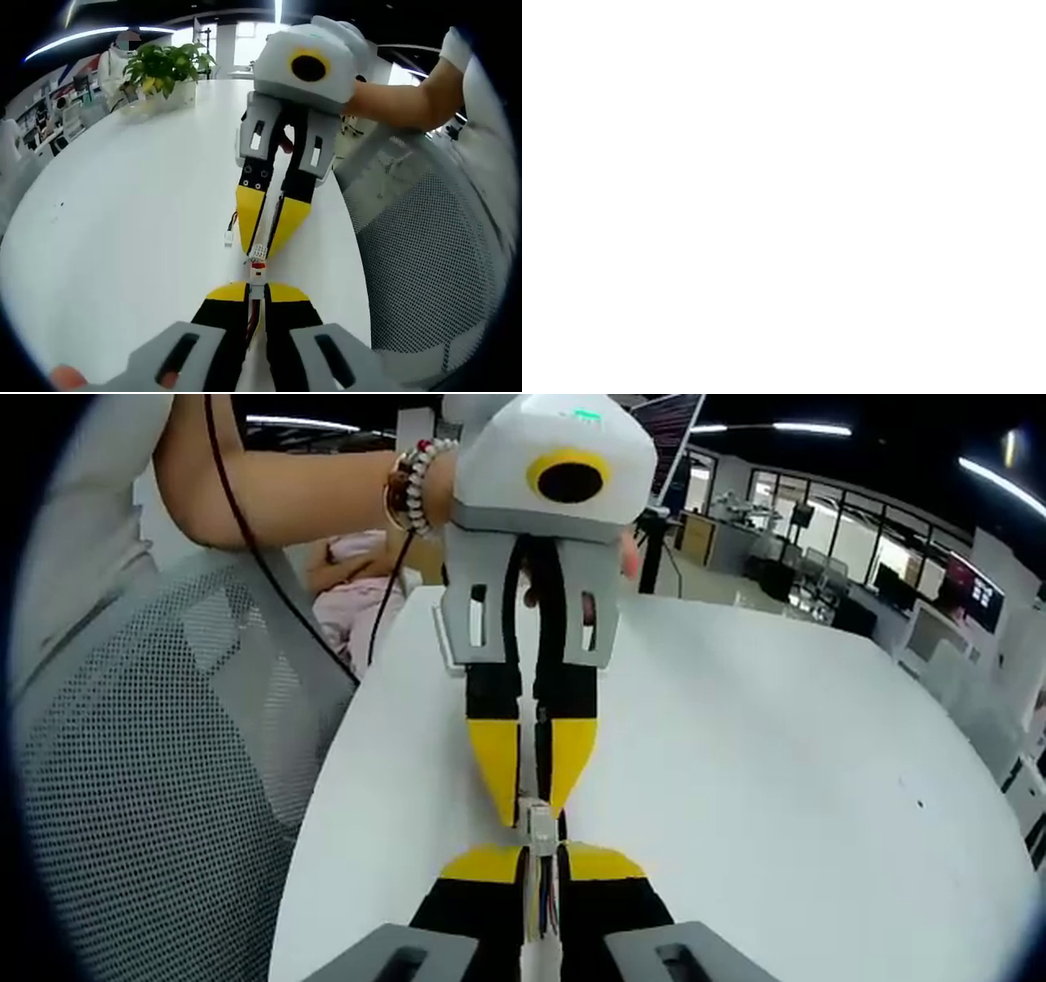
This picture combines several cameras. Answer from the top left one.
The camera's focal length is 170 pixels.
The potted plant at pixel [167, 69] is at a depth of 42.4 cm.
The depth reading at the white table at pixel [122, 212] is 20.9 cm.
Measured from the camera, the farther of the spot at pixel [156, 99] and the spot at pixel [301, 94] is the spot at pixel [156, 99].
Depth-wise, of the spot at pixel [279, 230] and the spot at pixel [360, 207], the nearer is the spot at pixel [279, 230].
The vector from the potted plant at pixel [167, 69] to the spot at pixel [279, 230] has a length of 68.9 cm.
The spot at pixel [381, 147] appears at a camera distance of 24.5 cm.
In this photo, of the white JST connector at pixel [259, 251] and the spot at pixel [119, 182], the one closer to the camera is the white JST connector at pixel [259, 251].
